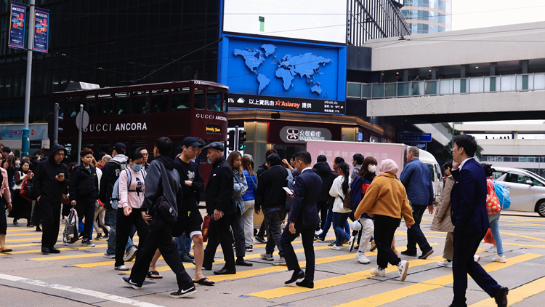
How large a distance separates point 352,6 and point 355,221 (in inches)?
1157

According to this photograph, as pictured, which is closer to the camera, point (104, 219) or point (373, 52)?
point (104, 219)

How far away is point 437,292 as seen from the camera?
6.75m

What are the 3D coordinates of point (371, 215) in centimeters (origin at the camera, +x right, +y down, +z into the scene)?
(140, 88, 769)

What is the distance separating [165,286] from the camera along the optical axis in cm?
680

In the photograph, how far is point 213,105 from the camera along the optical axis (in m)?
20.3

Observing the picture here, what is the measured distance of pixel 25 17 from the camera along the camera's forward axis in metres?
22.0

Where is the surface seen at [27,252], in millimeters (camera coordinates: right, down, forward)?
(-4261, 1716, 9469)

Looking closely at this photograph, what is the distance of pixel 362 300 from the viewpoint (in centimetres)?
625

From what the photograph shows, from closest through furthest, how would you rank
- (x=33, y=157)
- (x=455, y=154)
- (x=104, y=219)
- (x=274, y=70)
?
(x=455, y=154)
(x=104, y=219)
(x=33, y=157)
(x=274, y=70)

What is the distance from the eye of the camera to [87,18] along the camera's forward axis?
1524 inches

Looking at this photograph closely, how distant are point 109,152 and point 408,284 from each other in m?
16.9

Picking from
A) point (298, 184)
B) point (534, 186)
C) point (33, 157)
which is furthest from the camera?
point (534, 186)

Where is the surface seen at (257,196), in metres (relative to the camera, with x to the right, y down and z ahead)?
(-0.23, 0.66, 8.45)

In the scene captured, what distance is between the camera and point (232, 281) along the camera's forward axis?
7125 mm

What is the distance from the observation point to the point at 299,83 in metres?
33.3

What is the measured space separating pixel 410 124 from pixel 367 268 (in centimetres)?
3463

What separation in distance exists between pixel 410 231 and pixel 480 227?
432 cm

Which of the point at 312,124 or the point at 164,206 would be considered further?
the point at 312,124

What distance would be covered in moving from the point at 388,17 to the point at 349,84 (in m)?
23.2

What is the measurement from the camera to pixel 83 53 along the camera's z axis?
38.6m

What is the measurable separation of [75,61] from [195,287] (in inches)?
1431

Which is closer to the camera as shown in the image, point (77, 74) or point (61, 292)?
point (61, 292)
